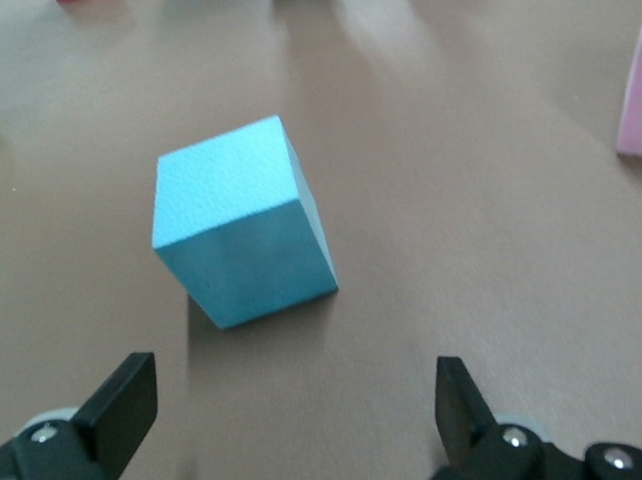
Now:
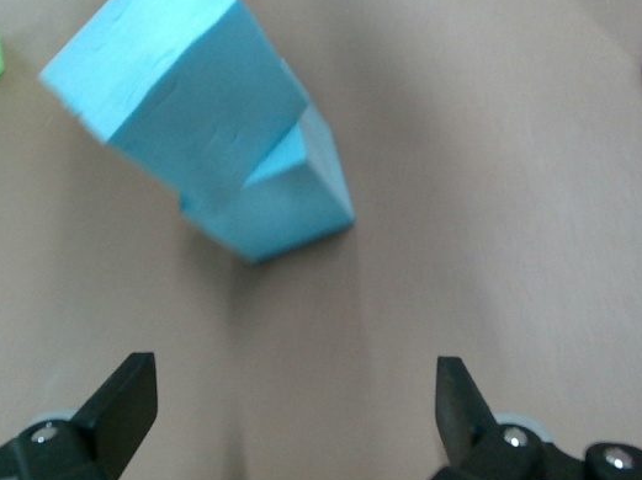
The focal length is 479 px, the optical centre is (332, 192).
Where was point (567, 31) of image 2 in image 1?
[543, 122]
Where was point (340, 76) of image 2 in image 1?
[326, 155]
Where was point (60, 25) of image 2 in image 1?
[47, 107]
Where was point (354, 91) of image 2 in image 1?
[340, 168]
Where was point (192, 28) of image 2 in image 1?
moved
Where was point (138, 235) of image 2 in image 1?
[90, 304]
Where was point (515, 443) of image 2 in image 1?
on the gripper
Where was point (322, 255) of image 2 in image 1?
[300, 324]
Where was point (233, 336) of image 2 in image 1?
[187, 417]
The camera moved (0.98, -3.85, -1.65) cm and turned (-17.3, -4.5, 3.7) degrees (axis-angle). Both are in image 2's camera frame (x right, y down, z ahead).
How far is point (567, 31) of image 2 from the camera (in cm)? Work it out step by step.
Same point in image 1: (543, 122)
Lens distortion: small
With the camera's turn undone = (543, 122) rotated by (17.3, 4.5, -3.7) degrees = (604, -62)
Disparity in y = -62 − 31 = -93 px
Pixels from centre = -62 − 192 = -254 px
Depth = (focal length × move down − pixels from centre × move ahead) ÷ disparity = (479 × (-3.85) − (-254) × (-1.65)) ÷ (-93) = (-1844.15 − 419.1) ÷ (-93) = -2263.25 ÷ (-93) = 24.3 cm
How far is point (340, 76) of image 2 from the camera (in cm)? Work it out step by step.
Same point in image 1: (326, 155)
Lens distortion: small
With the camera's turn undone = (326, 155) rotated by (17.3, 4.5, -3.7) degrees = (357, 0)
Disparity in y = 0 − 76 = -76 px
Pixels from centre = 0 − 192 = -192 px
Depth = (focal length × move down − pixels from centre × move ahead) ÷ disparity = (479 × (-3.85) − (-192) × (-1.65)) ÷ (-76) = (-1844.15 − 316.8) ÷ (-76) = -2160.95 ÷ (-76) = 28.4 cm
